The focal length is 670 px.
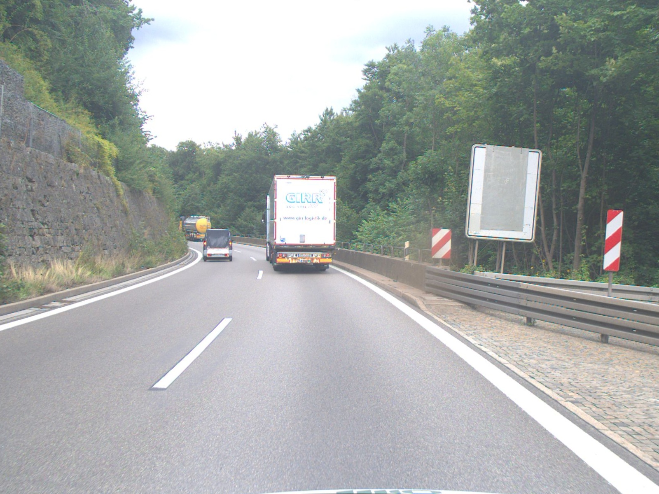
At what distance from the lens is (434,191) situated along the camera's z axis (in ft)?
114

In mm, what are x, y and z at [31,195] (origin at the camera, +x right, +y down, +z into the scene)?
(-8213, -1349, 18654)

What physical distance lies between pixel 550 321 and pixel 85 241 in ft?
52.9

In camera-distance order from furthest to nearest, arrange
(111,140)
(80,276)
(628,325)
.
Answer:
(111,140) → (80,276) → (628,325)

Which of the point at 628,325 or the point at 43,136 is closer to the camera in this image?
the point at 628,325

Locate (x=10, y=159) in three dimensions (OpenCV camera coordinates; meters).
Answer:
(-8.37, -2.18, 17.76)

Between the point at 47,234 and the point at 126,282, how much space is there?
13.2 ft

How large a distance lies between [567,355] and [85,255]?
54.0ft

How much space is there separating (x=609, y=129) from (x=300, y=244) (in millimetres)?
12247

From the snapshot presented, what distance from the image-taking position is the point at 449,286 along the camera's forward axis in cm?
1608

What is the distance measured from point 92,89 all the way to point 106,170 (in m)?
7.40

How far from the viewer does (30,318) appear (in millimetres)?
13141

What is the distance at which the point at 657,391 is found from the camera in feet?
23.9

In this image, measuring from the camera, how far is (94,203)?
25262 millimetres

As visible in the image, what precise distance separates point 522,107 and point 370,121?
41.8m

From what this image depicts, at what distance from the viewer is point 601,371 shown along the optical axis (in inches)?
330

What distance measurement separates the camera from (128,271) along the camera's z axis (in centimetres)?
2565

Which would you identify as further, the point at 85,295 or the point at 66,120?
the point at 66,120

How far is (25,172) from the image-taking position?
18661 millimetres

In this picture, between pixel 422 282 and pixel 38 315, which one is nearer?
pixel 38 315

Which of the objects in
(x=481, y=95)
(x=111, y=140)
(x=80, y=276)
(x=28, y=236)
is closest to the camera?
(x=28, y=236)

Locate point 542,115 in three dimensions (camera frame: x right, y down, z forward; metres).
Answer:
(8.36, -4.89, 25.75)

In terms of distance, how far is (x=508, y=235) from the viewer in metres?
18.7
